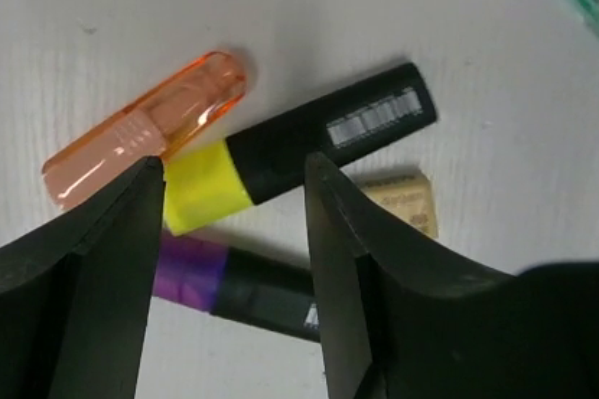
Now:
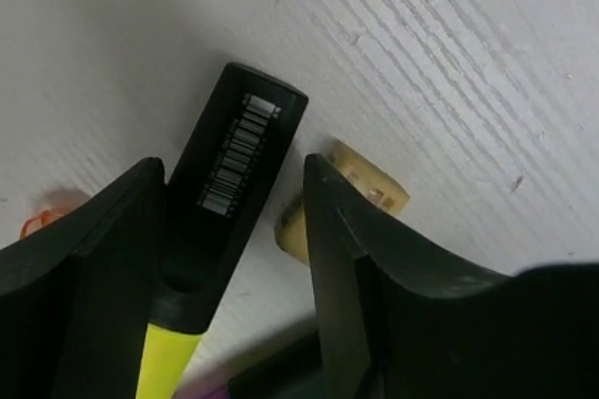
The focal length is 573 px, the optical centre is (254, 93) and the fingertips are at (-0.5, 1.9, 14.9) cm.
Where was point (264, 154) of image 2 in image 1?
[390, 129]
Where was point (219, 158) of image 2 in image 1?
[362, 109]
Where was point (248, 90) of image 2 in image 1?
[413, 85]
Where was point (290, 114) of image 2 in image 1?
[422, 119]
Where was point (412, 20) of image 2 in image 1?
[523, 144]
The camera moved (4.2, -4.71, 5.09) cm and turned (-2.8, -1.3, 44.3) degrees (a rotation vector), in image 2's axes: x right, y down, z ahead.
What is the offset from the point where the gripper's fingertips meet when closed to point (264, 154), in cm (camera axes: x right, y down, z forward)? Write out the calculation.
Match in image 1: (390, 129)
Lens distortion: small
Without the rotation = (390, 129) rotated by (2.8, 1.3, -44.3) degrees = (379, -7)
Parallax in y = -7 - 154 = -161 px
Pixels from centre = -7 - 93 = -100 px
Depth = (focal length * move down - pixels from centre * move ahead) / parallax = (573 * (-4.71) - (-100) * 5.09) / (-161) = (-2698.83 - (-509)) / (-161) = -2189.83 / (-161) = 13.6 cm
Right of the camera = (x - centre x) * depth / focal length = (264 - 254) * 13.6 / 573 = 0.2 cm
Down from the camera = (y - centre y) * depth / focal length = (154 - 93) * 13.6 / 573 = 1.4 cm
From the fingertips = (right, down, depth) - fingertips = (0.2, 1.4, 13.6) - (-0.5, 1.9, 14.9) = (0.7, -0.5, -1.3) cm
Is that point where the fingertips would close? maybe
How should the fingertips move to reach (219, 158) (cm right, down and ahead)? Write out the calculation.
Match in image 1: (362, 109)
Lens distortion: small
Without the rotation = (362, 109) rotated by (2.8, 1.3, -44.3) degrees = (345, -2)
Parallax in y = -2 - 158 = -160 px
Pixels from centre = -2 - 93 = -95 px
Depth = (focal length * move down - pixels from centre * move ahead) / parallax = (573 * (-4.71) - (-95) * 5.09) / (-160) = (-2698.83 - (-483.55)) / (-160) = -2215.28 / (-160) = 13.8 cm
Right of the camera = (x - centre x) * depth / focal length = (219 - 254) * 13.8 / 573 = -0.8 cm
Down from the camera = (y - centre y) * depth / focal length = (158 - 93) * 13.8 / 573 = 1.6 cm
From the fingertips = (right, down, depth) - fingertips = (-0.8, 1.6, 13.8) - (-0.5, 1.9, 14.9) = (-0.3, -0.3, -1.1) cm
Is that point where the fingertips would close? maybe
